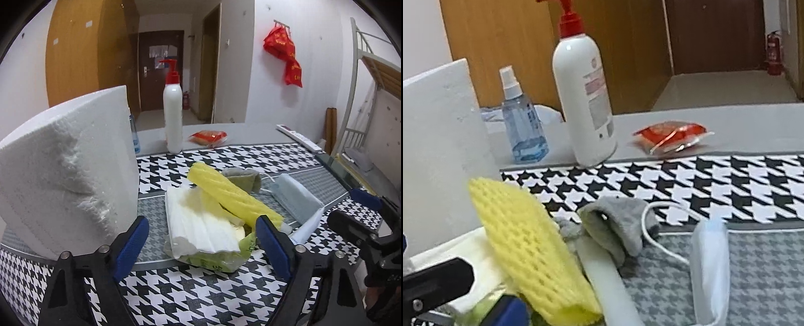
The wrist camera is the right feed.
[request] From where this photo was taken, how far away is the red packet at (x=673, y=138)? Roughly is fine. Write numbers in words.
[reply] Thirty-eight centimetres
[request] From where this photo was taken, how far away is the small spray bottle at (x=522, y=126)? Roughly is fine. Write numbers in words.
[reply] Forty-six centimetres
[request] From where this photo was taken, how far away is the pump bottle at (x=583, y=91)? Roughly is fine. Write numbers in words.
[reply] Thirty-eight centimetres
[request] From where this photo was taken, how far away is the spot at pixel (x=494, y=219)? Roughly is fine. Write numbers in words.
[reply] Twenty-one centimetres
